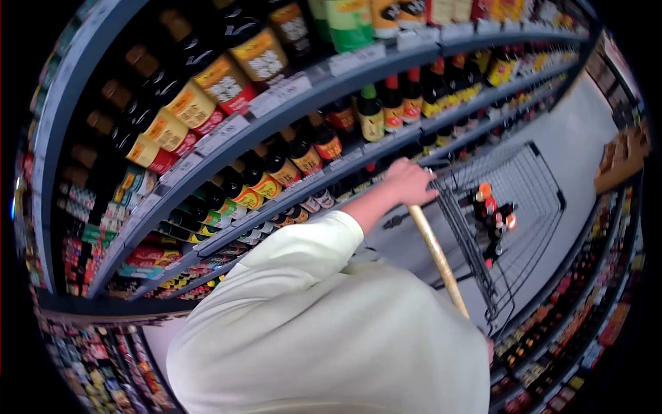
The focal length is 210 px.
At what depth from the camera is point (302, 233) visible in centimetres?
31.1

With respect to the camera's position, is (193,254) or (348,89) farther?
(193,254)

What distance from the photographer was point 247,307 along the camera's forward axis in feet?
0.506

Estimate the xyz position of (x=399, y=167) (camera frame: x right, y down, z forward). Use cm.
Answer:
(12.9, -7.3, 41.6)

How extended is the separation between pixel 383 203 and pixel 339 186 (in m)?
0.425

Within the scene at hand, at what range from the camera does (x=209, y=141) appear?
0.974 feet

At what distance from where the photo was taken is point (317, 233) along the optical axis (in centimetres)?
31.9

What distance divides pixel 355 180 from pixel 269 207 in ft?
1.100

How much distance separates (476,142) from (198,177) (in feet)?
4.642

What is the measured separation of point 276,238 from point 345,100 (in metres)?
0.406

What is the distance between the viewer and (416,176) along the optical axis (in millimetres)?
403

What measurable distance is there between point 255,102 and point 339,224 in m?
0.236

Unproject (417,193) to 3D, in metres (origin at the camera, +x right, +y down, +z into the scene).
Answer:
(0.162, -0.020, 0.400)

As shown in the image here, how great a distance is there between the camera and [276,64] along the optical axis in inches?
9.65

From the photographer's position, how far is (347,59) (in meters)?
0.279

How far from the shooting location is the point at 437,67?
42.3cm

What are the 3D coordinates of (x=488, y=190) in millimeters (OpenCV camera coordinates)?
(687, -57, 773)

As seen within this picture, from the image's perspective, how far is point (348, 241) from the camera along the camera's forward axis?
0.339 m

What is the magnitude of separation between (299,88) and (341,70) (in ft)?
0.248
